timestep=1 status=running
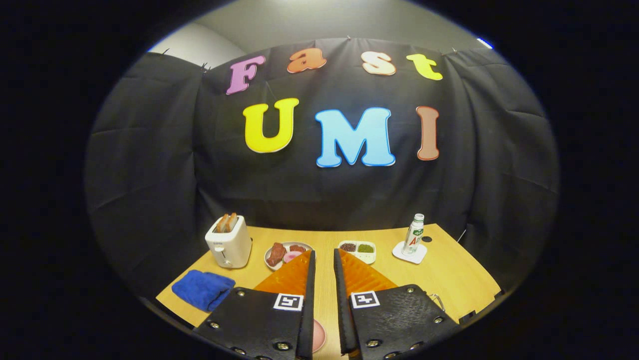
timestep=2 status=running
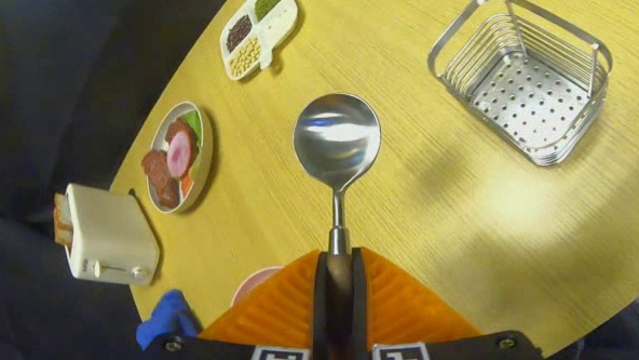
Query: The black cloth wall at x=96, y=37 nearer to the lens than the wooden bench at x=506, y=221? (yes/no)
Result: No
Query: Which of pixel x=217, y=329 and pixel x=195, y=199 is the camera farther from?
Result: It's pixel x=195, y=199.
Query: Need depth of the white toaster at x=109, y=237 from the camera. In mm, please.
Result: It's roughly 450 millimeters from the lens.
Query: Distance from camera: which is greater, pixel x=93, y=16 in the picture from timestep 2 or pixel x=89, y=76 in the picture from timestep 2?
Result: pixel x=89, y=76 in the picture from timestep 2
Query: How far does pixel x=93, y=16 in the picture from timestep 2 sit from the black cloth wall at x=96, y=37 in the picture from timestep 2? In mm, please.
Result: It's about 45 millimeters.
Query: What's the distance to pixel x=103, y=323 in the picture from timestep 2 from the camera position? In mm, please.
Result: 654 millimeters or so.
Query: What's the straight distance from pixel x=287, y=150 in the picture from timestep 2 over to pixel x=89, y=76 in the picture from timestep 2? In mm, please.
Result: I'd say 470 millimeters.
